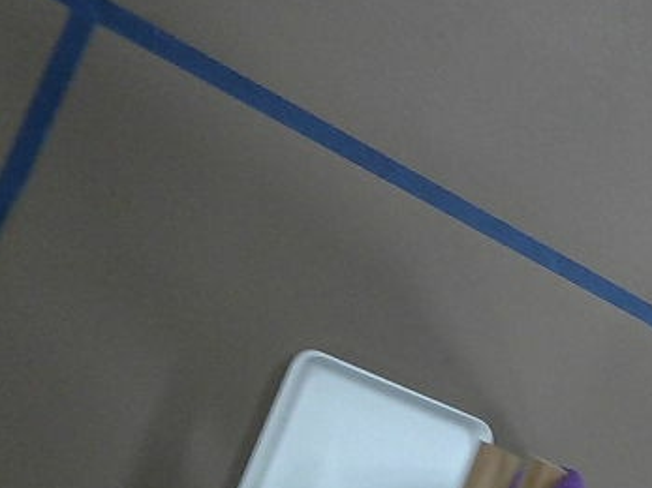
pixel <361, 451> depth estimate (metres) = 0.402
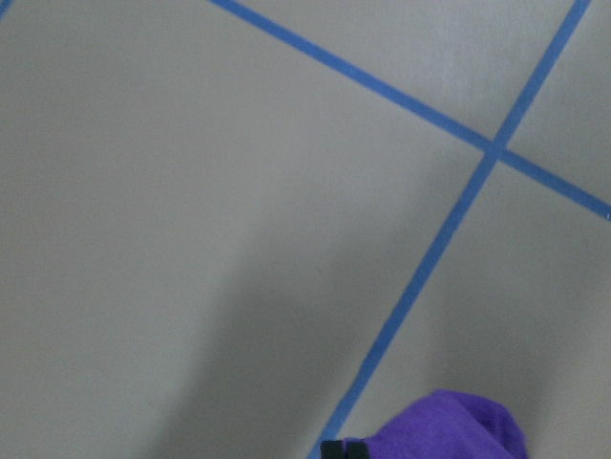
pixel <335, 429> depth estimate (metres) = 0.323
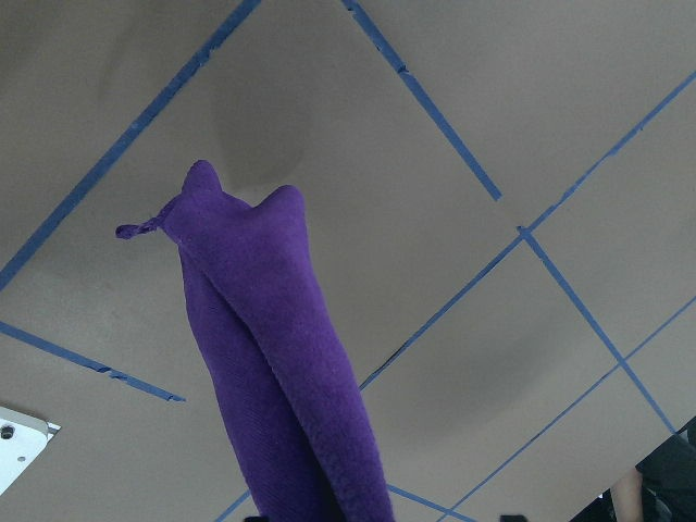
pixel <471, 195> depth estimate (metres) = 0.546
